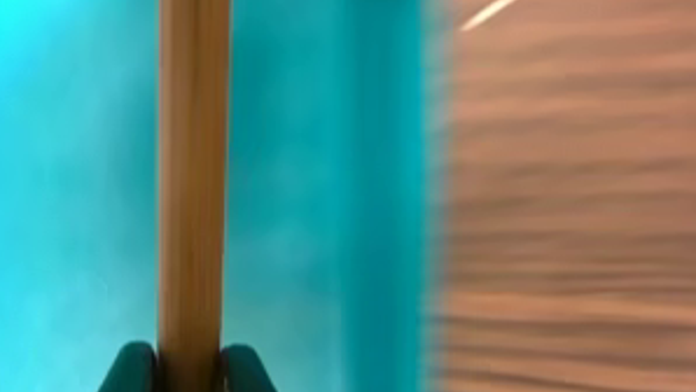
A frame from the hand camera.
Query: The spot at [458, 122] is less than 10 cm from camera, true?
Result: no
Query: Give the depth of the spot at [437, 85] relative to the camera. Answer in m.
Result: 0.176 m
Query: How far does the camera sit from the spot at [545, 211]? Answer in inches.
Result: 7.4 in
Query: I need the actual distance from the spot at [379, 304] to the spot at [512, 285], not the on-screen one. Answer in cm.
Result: 3.1 cm
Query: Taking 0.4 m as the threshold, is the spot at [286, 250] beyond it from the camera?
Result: no
